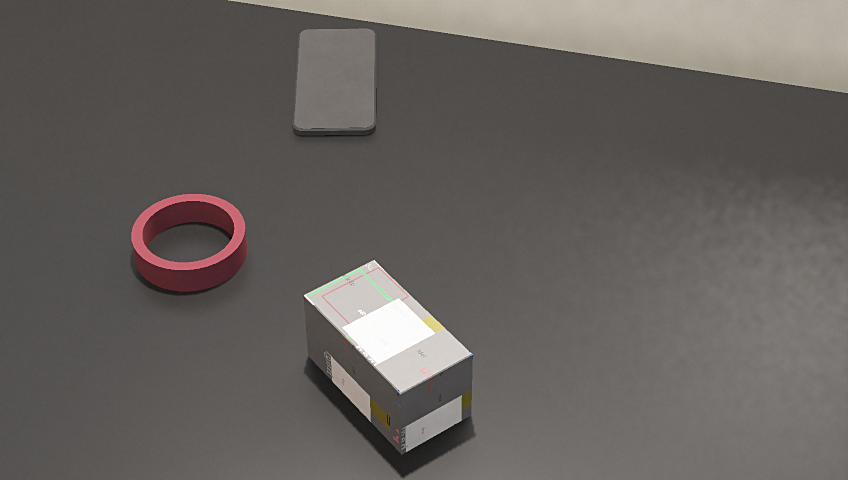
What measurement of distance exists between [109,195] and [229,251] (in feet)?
0.500

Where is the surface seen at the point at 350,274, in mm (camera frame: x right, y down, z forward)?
(-56, 26, 1285)

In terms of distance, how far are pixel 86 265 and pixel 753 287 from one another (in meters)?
0.551

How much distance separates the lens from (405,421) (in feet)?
3.998

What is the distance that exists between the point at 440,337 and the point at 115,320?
0.282 metres

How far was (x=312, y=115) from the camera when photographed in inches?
60.07

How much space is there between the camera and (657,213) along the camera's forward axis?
1.438m

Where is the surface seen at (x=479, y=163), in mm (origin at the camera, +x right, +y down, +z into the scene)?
(49, -68, 1488)

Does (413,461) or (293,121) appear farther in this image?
(293,121)

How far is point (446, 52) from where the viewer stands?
1610 millimetres

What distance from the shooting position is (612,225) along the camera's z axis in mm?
1427

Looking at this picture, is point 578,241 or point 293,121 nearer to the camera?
point 578,241

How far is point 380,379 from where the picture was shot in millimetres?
1215

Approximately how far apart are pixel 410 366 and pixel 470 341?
122 millimetres

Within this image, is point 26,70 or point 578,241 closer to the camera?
point 578,241

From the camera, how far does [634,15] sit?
1658 millimetres

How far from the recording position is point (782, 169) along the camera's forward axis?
1.481 meters

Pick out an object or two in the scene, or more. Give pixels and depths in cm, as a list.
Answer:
- box (389,356): 122.2 cm
- phone (335,82): 156.2 cm
